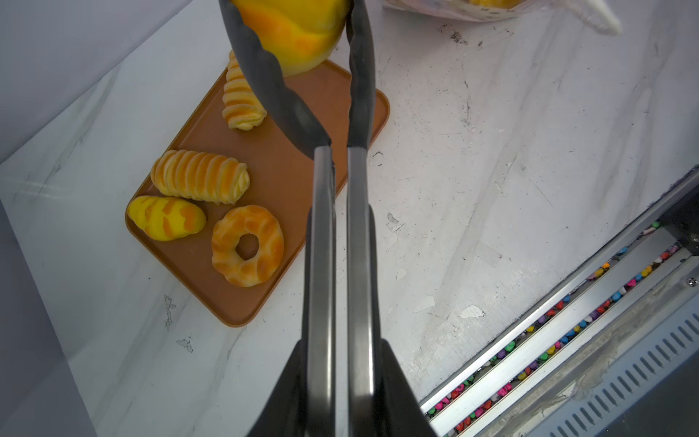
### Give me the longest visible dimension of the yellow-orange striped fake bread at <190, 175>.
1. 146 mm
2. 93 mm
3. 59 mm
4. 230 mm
1.

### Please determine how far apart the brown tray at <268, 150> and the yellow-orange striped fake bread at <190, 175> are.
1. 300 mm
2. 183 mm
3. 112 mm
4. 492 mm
3.

